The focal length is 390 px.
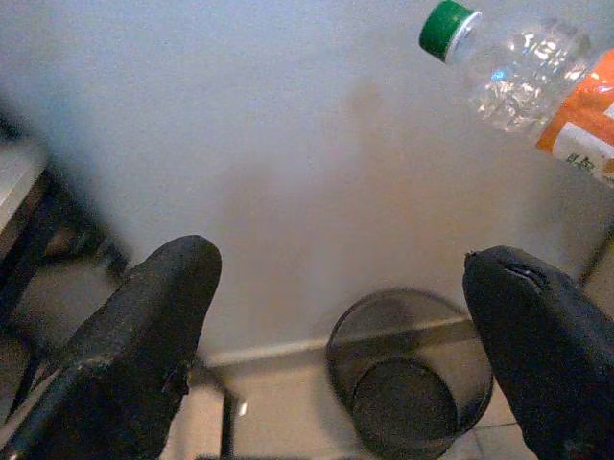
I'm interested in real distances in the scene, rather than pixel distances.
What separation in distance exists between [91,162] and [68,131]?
45 millimetres

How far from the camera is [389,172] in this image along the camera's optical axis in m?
0.531

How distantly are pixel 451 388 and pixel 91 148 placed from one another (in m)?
0.794

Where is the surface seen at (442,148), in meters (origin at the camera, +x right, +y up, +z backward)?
(0.171, 0.107, -0.505)

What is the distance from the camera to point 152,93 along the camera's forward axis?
421mm

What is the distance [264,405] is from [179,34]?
2.594 ft

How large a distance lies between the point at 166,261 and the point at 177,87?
39.0cm

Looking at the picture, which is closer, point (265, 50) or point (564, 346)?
point (564, 346)

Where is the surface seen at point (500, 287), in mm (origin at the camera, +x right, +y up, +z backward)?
(41, -12, -83)

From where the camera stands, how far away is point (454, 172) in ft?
1.771

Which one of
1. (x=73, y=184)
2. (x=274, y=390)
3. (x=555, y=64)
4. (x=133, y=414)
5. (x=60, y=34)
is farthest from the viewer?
(x=274, y=390)

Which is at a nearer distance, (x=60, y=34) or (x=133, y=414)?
(x=133, y=414)

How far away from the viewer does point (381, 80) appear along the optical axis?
1.418 ft

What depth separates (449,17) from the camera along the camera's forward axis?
228mm

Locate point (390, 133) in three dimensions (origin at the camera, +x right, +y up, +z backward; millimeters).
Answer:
(100, 120, -485)

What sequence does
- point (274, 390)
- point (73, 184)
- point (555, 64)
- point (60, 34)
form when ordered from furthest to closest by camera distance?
point (274, 390) → point (73, 184) → point (60, 34) → point (555, 64)

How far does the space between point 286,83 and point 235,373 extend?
0.715 metres

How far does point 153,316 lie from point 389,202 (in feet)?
1.749

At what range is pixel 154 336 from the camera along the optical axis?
0.065 m

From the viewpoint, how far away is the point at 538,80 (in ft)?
0.705

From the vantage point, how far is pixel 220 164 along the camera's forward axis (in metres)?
0.499

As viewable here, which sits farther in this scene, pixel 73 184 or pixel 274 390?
pixel 274 390

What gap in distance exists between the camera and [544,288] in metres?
0.072
